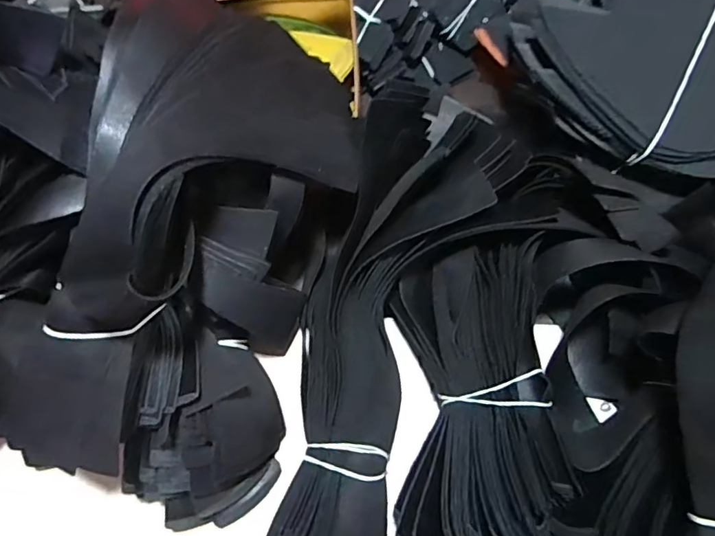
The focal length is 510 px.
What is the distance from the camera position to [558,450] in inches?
15.02

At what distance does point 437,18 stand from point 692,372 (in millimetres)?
449

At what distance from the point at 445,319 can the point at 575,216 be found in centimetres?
14.4

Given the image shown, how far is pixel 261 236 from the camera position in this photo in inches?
16.04

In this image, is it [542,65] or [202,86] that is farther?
[542,65]

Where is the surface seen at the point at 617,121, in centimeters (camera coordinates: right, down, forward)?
(21.5, -12.1, 42.4)

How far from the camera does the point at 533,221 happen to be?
0.438 metres

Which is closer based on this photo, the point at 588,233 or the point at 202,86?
the point at 202,86

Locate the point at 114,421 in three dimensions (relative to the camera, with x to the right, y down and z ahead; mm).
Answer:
(-170, 108, 357)

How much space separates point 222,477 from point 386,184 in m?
0.292

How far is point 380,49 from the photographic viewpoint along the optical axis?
56.5cm

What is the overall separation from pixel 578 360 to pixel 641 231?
0.430 ft

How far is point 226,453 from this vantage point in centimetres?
41.4

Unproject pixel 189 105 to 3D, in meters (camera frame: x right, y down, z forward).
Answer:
(-0.120, -0.116, 0.366)

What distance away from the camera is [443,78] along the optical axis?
1.953 feet

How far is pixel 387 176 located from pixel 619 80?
0.210 m

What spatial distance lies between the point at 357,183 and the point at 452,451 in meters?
0.233

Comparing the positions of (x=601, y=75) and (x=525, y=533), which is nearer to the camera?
(x=525, y=533)

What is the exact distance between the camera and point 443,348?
43.9 cm

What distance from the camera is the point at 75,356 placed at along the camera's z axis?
35.2cm

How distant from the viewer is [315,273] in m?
0.499
